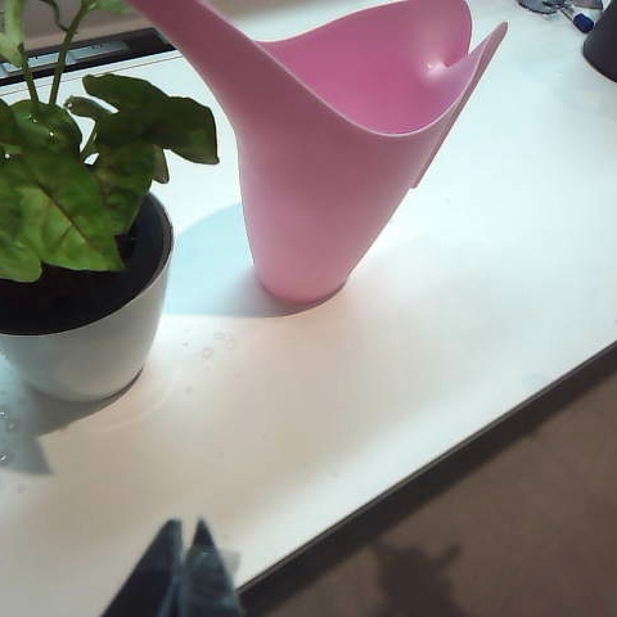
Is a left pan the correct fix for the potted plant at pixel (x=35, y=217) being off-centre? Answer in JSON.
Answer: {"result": "yes"}
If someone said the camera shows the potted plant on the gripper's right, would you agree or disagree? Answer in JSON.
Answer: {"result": "disagree"}
